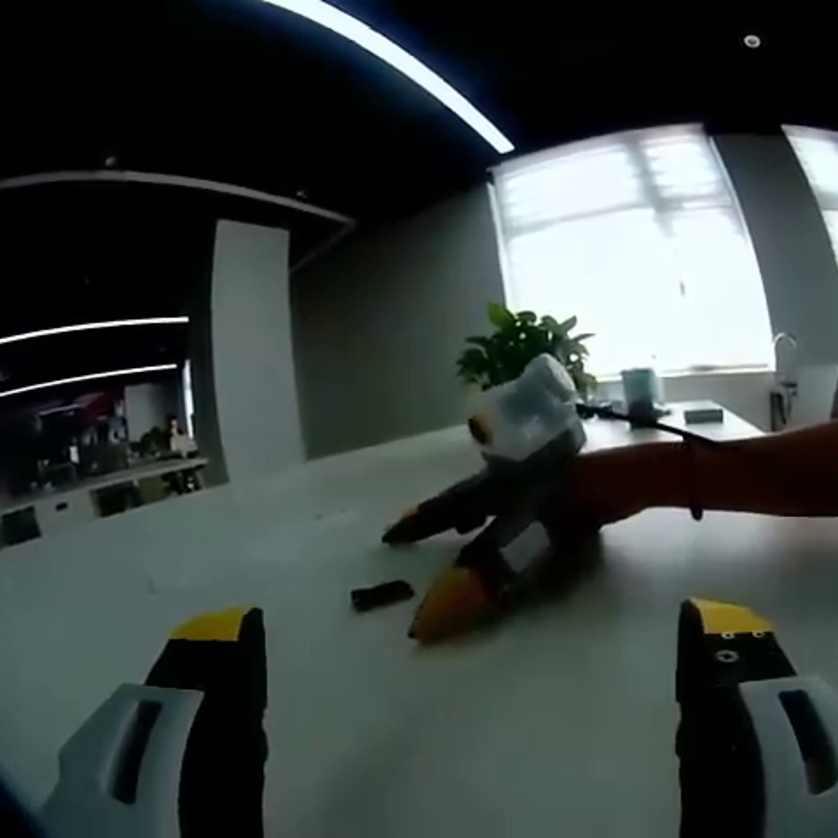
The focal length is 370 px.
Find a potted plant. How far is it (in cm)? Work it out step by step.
Pixel: (524, 336)
Edges: (471, 344), (588, 352)
Apparent span = sqrt((588 - 471)^2 + (352 - 344)^2) = 117 px
True span ≈ 30.4 cm
Depth = focal length * true span / apparent span = 370 * 30.4 / 117 = 96.1 cm
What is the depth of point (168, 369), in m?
4.20
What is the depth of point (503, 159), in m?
2.20
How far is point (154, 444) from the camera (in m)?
3.67
